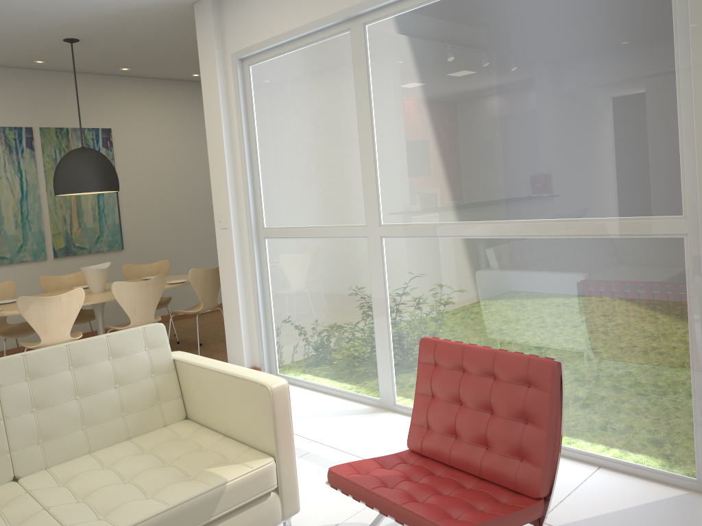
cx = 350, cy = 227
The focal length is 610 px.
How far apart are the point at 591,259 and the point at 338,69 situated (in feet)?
6.99

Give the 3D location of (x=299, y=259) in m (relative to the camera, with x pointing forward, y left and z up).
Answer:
(4.68, 0.39, -0.25)

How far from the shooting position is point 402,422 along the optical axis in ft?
12.8

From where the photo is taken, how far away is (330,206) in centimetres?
437

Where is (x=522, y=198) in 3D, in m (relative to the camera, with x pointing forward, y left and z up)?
(3.28, -0.93, 0.15)

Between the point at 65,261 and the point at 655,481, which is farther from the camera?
the point at 65,261

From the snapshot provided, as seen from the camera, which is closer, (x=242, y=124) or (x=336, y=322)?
(x=336, y=322)

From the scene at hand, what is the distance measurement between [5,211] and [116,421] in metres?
4.81

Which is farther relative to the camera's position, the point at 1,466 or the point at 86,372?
the point at 86,372

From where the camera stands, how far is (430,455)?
2610 millimetres

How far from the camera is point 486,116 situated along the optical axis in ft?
11.1

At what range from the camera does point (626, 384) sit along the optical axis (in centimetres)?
298

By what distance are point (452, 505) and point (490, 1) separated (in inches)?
99.7

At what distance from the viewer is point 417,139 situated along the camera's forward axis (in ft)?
12.3

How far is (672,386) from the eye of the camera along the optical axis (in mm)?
2830

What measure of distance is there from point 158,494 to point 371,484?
0.81 meters

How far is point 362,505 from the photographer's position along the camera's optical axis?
115 inches

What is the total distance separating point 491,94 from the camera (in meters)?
3.35

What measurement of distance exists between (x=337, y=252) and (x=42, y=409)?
2.23 metres

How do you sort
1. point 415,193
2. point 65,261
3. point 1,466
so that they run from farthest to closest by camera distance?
point 65,261 → point 415,193 → point 1,466

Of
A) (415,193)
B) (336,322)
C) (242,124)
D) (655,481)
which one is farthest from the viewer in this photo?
(242,124)

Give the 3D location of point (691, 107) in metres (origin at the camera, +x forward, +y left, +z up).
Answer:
(2.65, -1.49, 0.52)

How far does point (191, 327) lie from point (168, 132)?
258 cm
